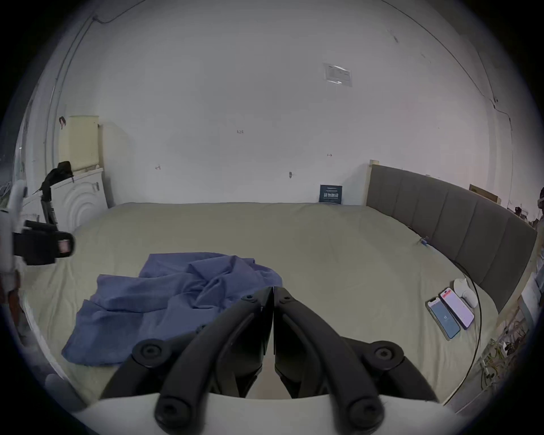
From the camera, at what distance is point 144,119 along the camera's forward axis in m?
0.808

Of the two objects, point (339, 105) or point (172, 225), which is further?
point (339, 105)

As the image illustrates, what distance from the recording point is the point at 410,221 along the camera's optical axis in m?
0.621

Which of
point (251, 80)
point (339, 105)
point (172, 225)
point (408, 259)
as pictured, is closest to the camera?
point (408, 259)

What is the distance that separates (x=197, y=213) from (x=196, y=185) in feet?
1.008

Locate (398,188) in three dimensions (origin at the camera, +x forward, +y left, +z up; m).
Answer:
(0.718, -0.714, 0.167)

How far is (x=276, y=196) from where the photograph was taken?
1.120 metres

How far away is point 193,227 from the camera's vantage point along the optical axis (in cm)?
66.3

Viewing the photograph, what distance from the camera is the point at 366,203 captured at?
1.048m

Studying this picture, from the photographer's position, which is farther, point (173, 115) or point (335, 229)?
point (173, 115)

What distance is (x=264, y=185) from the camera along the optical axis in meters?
1.084

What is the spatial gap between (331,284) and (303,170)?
33.39 inches

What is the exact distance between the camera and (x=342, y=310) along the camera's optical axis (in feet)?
1.001

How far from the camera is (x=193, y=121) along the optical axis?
87.7 centimetres

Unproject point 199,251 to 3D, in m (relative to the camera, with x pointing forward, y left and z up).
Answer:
(0.498, 0.245, -0.111)

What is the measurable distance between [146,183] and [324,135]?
54.12 inches

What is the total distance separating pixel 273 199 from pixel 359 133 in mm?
816

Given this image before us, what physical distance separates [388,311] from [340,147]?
41.37 inches

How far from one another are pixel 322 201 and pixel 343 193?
0.594ft

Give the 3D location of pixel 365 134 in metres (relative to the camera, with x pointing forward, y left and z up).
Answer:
(0.972, -0.703, 0.630)

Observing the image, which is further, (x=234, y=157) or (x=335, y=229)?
(x=234, y=157)

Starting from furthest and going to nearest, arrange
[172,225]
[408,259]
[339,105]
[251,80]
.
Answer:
[339,105] > [251,80] > [172,225] > [408,259]

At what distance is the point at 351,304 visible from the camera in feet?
1.038
